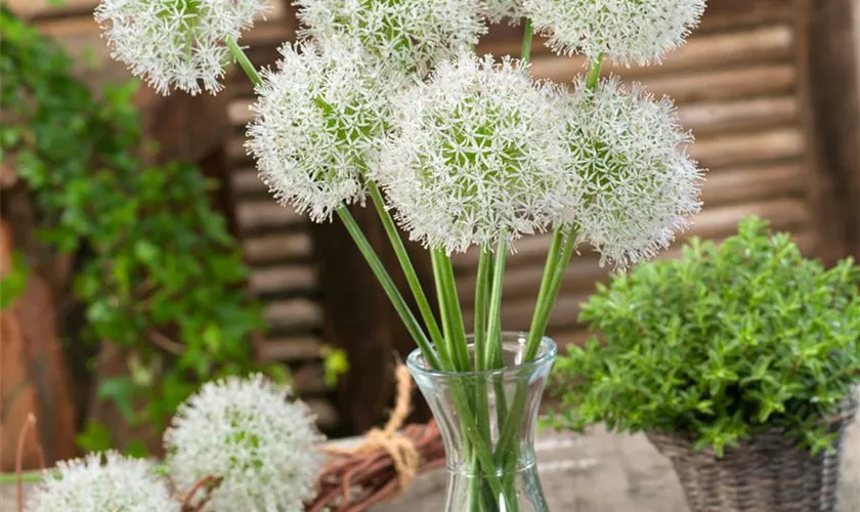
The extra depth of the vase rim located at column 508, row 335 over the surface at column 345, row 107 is 14.1 cm.
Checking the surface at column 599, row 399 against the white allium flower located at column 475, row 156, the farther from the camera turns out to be the surface at column 599, row 399.
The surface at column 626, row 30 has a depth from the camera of 88.8 cm.
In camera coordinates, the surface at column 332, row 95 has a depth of 90.0 cm.
